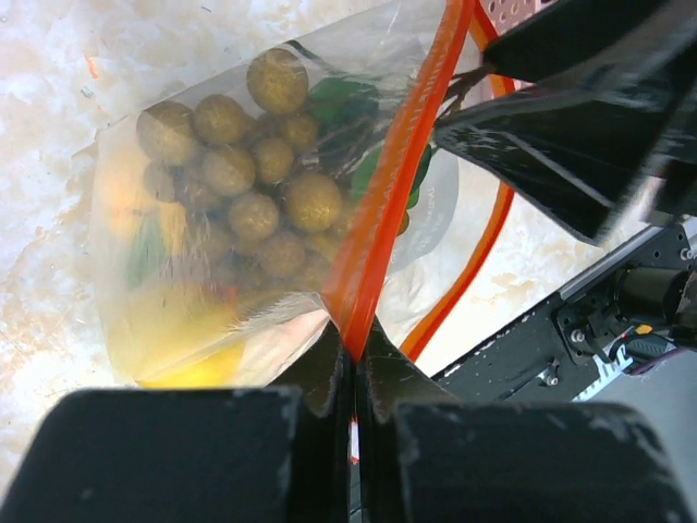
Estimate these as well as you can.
Question: How much distance separates the camera from point (673, 135)? Use m. Answer in a sentence.
Answer: The range from the camera to point (673, 135) is 0.116 meters.

Question: How much distance separates the camera from point (20, 401)? Use m. Answer in a sentence.
Answer: The range from the camera to point (20, 401) is 0.300 meters.

Question: How much distance separates the camera from point (504, 302)? Use m. Answer in a sentence.
Answer: The range from the camera to point (504, 302) is 0.424 meters.

Question: How much distance separates the camera from point (601, 98)? Use m. Answer in a sentence.
Answer: The range from the camera to point (601, 98) is 0.118 meters.

Question: How much distance separates the camera from point (75, 217)? Use m. Answer in a sentence.
Answer: The range from the camera to point (75, 217) is 0.300 meters.

Question: How much distance separates the camera from point (493, 396)? Use m. Answer in a sentence.
Answer: The range from the camera to point (493, 396) is 0.426 meters.

Question: distance camera point (563, 67)
Use m. Answer in a sentence.
Answer: Measured from the camera, point (563, 67) is 0.183 meters away.

Question: Now find how far point (673, 135) is from point (20, 401). Use m. Answer in a sentence.
Answer: Point (20, 401) and point (673, 135) are 0.398 meters apart.

